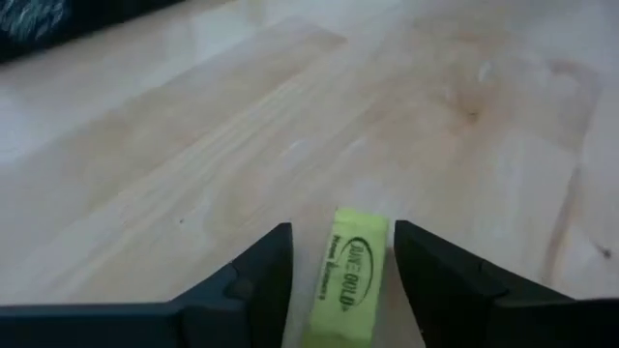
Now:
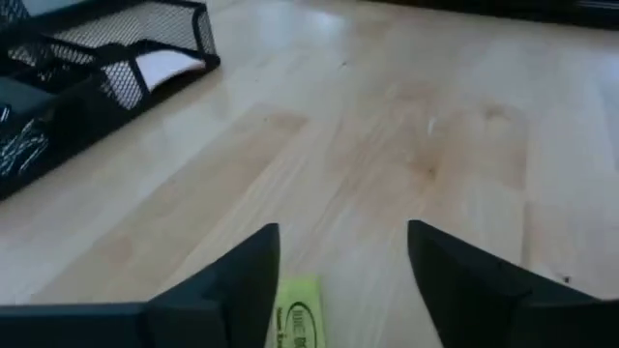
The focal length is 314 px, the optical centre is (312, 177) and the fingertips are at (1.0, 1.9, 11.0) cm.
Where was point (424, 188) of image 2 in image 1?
[459, 131]
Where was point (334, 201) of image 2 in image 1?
[352, 126]
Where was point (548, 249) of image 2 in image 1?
[593, 219]
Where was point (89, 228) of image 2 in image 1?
[91, 105]
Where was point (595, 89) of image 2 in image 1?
out of view
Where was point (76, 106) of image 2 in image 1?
out of view
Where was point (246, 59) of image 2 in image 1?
out of view
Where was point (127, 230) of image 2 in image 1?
[128, 114]
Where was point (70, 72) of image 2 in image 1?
out of view
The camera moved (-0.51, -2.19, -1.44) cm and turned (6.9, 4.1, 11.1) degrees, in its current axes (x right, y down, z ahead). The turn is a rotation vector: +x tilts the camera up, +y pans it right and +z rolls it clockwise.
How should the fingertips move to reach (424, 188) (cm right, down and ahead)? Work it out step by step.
Match in image 1: (459, 131)
Lens distortion: small
With the camera's turn undone = (459, 131) rotated by (-6.9, -4.1, -11.1) degrees = (423, 146)
Shift in y = 146 - 188 = -42 px
Pixels from centre = 146 - 177 = -31 px
Depth = (focal length * move down - pixels from centre * move ahead) / shift = (314 * (-2.19) - (-31) * (-1.44)) / (-42) = (-687.66 - 44.64) / (-42) = -732.3 / (-42) = 17.4 cm
Right of the camera = (x - centre x) * depth / focal length = (424 - 312) * 17.4 / 314 = 6.2 cm
Down from the camera = (y - centre y) * depth / focal length = (188 - 177) * 17.4 / 314 = 0.6 cm
Offset = (right, down, depth) - fingertips = (6.2, 0.6, 17.4) - (1.0, 1.9, 11.0) = (5.2, -1.3, 6.4) cm
If I closed now, would that point be between the fingertips? no
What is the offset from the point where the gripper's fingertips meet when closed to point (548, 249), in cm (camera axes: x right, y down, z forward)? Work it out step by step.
Match in image 1: (593, 219)
Lens distortion: small
With the camera's turn undone = (593, 219) rotated by (-6.9, -4.1, -11.1) degrees = (564, 204)
Shift in y = 204 - 249 = -45 px
Pixels from centre = 204 - 177 = 27 px
Depth = (focal length * move down - pixels from centre * move ahead) / shift = (314 * (-2.19) - 27 * (-1.44)) / (-45) = (-687.66 - (-38.88)) / (-45) = -648.78 / (-45) = 14.4 cm
Right of the camera ≈ 11.0 cm
Down from the camera ≈ 3.4 cm
Offset = (right, down, depth) - fingertips = (11.0, 3.4, 14.4) - (1.0, 1.9, 11.0) = (10.0, 1.5, 3.4) cm
If I closed now, would that point be between the fingertips? no
